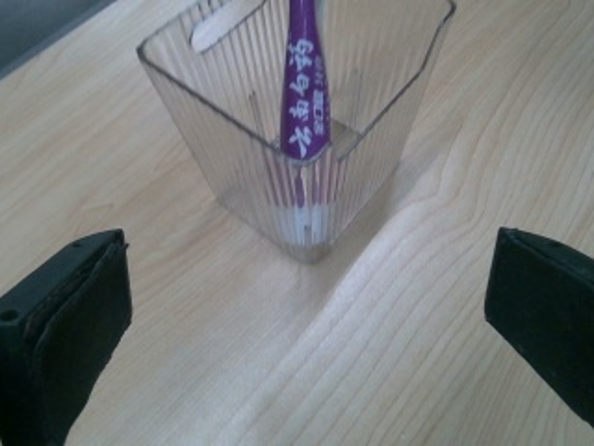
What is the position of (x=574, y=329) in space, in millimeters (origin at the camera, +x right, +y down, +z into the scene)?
(49, 19, 76)

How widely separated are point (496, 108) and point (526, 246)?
23.1 centimetres

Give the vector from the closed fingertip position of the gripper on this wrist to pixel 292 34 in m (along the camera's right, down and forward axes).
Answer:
(-0.002, -0.092, 0.066)

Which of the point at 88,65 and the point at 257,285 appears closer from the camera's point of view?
the point at 257,285

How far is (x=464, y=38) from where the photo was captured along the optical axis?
319 millimetres

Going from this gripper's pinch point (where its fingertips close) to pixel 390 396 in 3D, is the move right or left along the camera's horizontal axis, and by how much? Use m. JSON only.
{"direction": "right", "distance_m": 0.045}

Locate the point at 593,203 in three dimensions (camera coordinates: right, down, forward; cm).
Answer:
(17.0, -1.1, 24.6)

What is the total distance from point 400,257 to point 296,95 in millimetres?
109

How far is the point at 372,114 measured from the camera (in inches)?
10.03

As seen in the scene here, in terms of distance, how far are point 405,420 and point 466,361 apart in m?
0.043

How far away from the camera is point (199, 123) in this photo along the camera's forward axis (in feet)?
0.554

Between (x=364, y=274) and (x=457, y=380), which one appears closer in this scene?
(x=457, y=380)

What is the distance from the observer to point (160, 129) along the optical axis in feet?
0.956

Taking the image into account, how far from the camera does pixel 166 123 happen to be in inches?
11.56

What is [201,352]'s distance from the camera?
0.214 metres

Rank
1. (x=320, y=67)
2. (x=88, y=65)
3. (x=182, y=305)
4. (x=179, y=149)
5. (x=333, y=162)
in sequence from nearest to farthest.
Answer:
(x=333, y=162) < (x=320, y=67) < (x=182, y=305) < (x=179, y=149) < (x=88, y=65)

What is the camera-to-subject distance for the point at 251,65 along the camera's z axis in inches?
8.64

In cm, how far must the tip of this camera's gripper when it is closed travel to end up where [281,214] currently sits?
7.7

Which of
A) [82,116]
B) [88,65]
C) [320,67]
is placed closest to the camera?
[320,67]

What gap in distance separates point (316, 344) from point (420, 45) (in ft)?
0.522

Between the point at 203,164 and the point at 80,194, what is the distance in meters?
0.114

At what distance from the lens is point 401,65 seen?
0.216m

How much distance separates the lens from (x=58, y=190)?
0.269m

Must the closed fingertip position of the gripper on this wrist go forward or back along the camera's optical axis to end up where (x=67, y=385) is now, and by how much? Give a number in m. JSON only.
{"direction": "back", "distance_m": 0.049}

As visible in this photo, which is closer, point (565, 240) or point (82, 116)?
point (565, 240)

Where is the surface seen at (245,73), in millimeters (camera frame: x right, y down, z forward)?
(-28, -82, 220)

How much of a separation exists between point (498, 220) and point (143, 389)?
21.9cm
